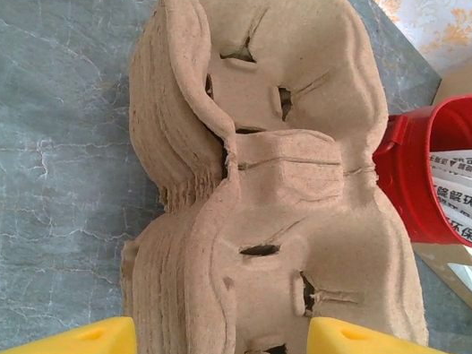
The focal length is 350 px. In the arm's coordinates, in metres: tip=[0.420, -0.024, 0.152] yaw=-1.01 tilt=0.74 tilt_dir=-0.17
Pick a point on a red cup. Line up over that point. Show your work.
Red cup: at (423, 176)
Going straight down, the gripper lands at: (173, 311)
Error right in the picture ≈ 0.142 m
Error up in the picture ≈ 0.056 m
Picture right, in the arm's axes = (cos(yaw), sin(yaw)) = (cos(-1.01), sin(-1.01)) = (0.532, -0.847)
Picture up, in the arm's axes = (-sin(yaw), cos(yaw)) = (0.847, 0.532)
Move = error right · picture right + error up · picture up = 0.142 · (0.532, -0.847) + 0.056 · (0.847, 0.532) = (0.123, -0.090) m
Target = tip + move = (0.420, -0.024) + (0.123, -0.090) = (0.543, -0.114) m
Length of the move = √(0.123² + (-0.090)²) = 0.152 m
Lined up already (within 0.02 m)? 0.152 ≥ 0.02, so no
